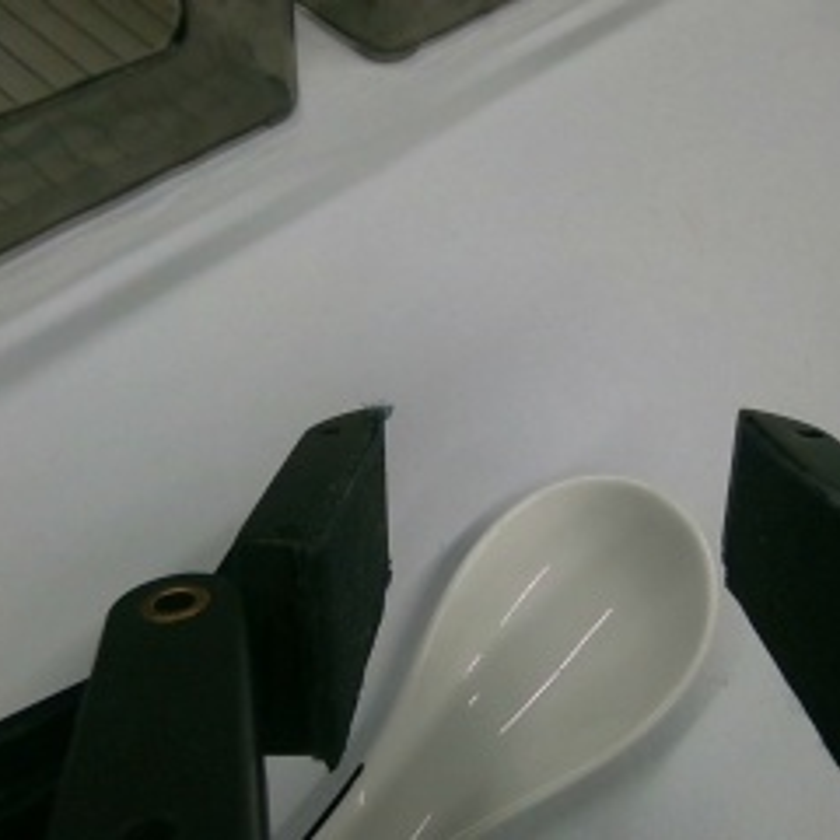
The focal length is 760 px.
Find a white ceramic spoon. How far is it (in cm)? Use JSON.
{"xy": [568, 638], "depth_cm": 14.5}
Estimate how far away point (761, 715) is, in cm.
14.3
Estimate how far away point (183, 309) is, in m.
0.171
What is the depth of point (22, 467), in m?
0.146
